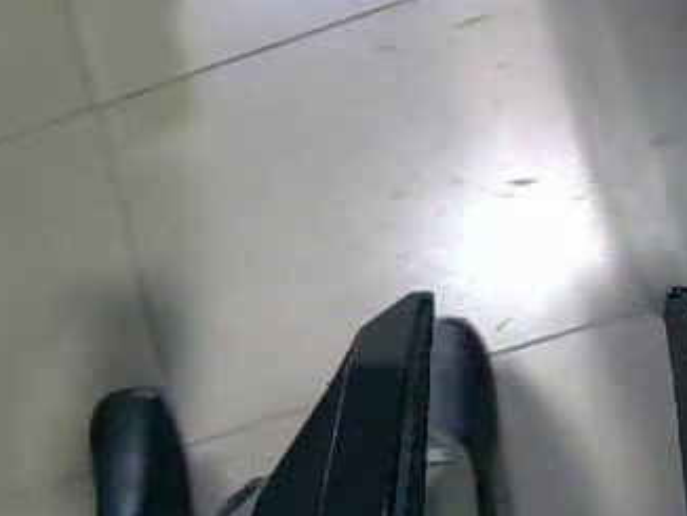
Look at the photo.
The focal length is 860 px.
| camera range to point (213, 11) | 28 in |
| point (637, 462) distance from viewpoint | 24 in |
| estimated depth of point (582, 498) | 25 in |
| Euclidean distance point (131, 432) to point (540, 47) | 17 in |
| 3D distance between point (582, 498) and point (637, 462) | 2 in |
